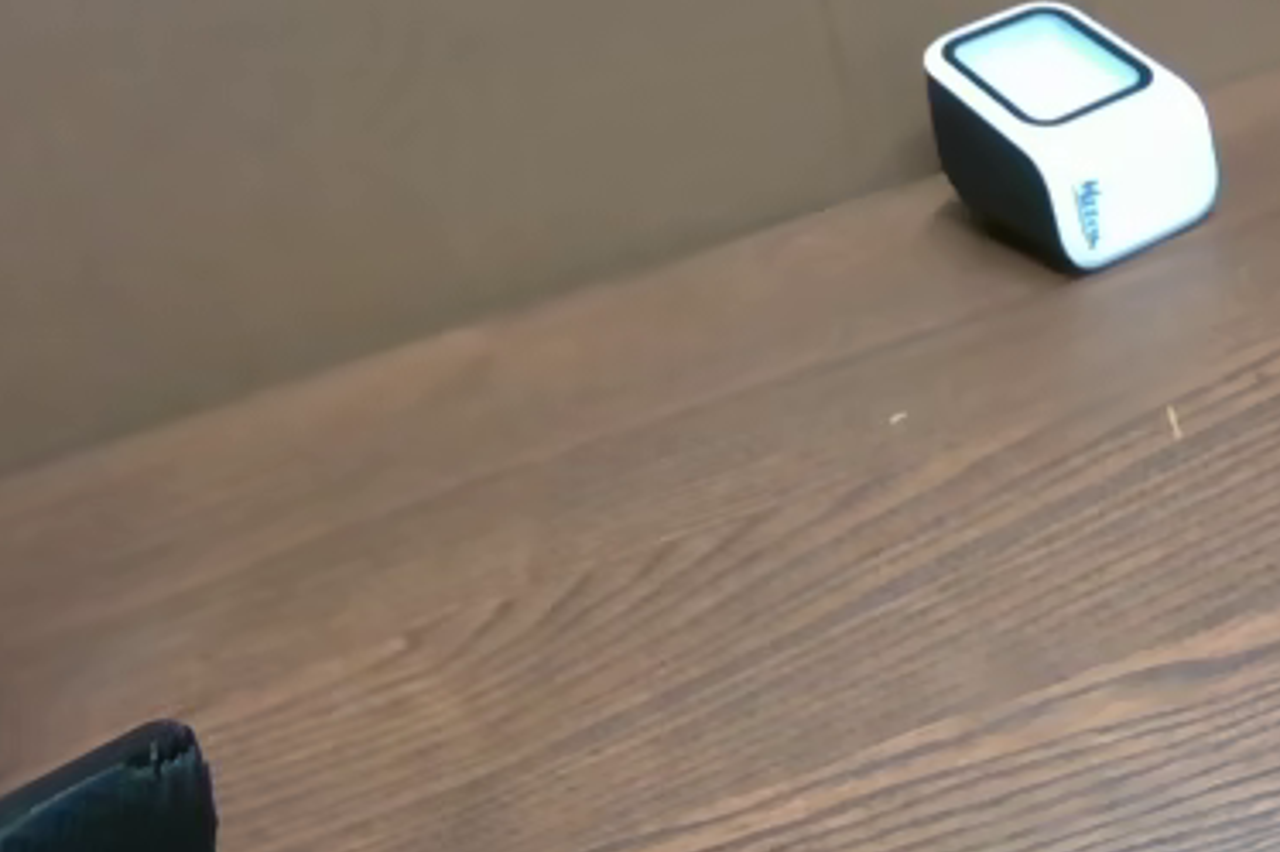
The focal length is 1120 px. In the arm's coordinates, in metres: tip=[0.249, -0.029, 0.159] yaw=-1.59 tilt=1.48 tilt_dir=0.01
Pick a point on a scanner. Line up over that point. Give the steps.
Scanner: pixel (1069, 131)
Where the gripper would land: below the picture
Error right in the picture ≈ 0.106 m
Error up in the picture ≈ 0.409 m
Picture right, in the arm's axes = (cos(yaw), sin(yaw)) = (cos(-1.59), sin(-1.59)) = (-0.019, -1.000)
Picture up, in the arm's axes = (-sin(yaw), cos(yaw)) = (1.000, -0.019)
Move = error right * picture right + error up * picture up = 0.106 * (-0.019, -1.000) + 0.409 * (1.000, -0.019) = (0.407, -0.114) m
Goal = tip + move = (0.249, -0.029) + (0.407, -0.114) = (0.656, -0.143) m
Length of the move = sqrt(0.407^2 + (-0.114)^2) = 0.423 m
Already lined up (within 0.02 m)? 0.423 >= 0.02, so no
